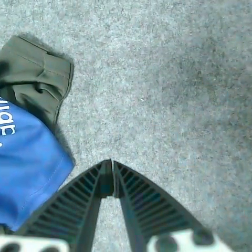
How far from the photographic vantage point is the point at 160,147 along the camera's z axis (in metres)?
0.244

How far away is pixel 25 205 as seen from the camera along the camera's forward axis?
0.807 feet

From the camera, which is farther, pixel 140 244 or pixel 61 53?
pixel 61 53

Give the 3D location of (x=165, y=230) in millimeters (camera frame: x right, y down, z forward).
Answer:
(13, 35, 80)

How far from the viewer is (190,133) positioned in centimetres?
24.0

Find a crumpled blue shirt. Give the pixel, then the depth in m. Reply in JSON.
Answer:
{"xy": [0, 168], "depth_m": 0.218}

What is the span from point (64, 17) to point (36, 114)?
10.6 cm

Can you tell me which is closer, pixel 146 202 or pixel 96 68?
pixel 146 202

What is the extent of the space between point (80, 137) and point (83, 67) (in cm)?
7.4

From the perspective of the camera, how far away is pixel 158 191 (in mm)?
101

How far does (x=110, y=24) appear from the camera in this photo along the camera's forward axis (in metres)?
0.246

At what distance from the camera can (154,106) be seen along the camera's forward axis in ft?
0.798

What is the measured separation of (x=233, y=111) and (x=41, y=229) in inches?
8.30

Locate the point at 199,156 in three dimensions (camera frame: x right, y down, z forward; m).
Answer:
(0.075, 0.031, 0.240)

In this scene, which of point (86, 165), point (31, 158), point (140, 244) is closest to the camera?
point (140, 244)

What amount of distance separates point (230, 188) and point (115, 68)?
6.64 inches

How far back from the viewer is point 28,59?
0.246 metres

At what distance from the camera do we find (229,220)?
0.786 ft
